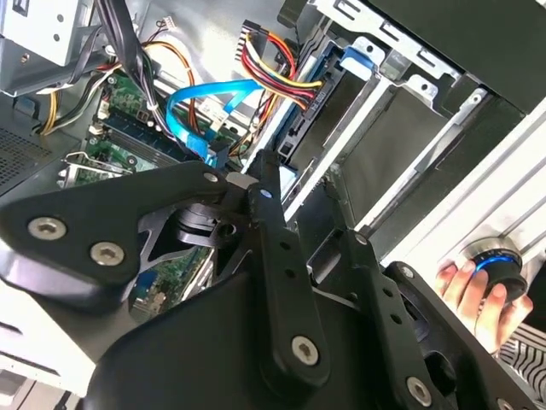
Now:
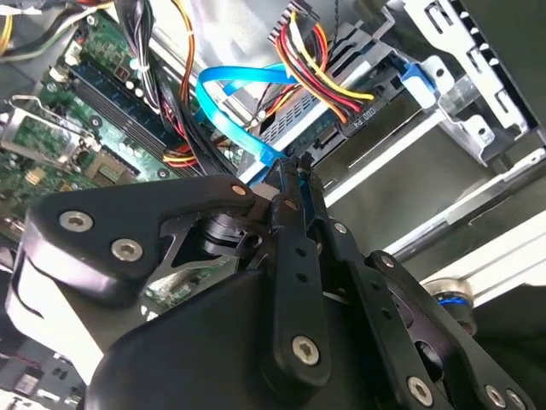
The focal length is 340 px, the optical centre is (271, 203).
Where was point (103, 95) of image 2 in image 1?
[131, 137]
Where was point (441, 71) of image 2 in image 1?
[370, 47]
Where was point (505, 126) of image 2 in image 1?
[437, 78]
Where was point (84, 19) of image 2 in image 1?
[106, 80]
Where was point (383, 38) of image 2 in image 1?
[328, 33]
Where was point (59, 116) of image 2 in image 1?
[103, 163]
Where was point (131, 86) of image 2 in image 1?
[152, 124]
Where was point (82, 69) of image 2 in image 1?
[111, 120]
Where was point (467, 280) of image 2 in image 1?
[508, 236]
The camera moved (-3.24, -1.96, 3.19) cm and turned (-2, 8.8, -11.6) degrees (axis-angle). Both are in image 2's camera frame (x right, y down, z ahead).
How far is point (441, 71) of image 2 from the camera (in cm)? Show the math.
Match in image 1: (370, 47)
Lens distortion: small
Without the rotation = (370, 47) rotated by (2, -8.8, 11.6) degrees = (346, 56)
Shift in x = 346 - 441 = -95 px
Pixels from centre = 346 - 271 = 75 px
Depth = (focal length * move right - pixels from centre * move ahead) / shift = (340 * (-3.24) - 75 * 3.19) / (-95) = (-1101.6 - 239.25) / (-95) = -1340.85 / (-95) = 14.1 cm
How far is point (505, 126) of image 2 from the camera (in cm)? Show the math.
Match in image 1: (437, 78)
Lens distortion: small
Without the rotation = (437, 78) rotated by (2, -8.8, 11.6) degrees = (399, 102)
Shift in x = 399 - 505 = -106 px
Pixels from centre = 399 - 271 = 128 px
Depth = (focal length * move right - pixels from centre * move ahead) / shift = (340 * (-3.24) - 128 * 3.19) / (-106) = (-1101.6 - 408.32) / (-106) = -1509.92 / (-106) = 14.2 cm
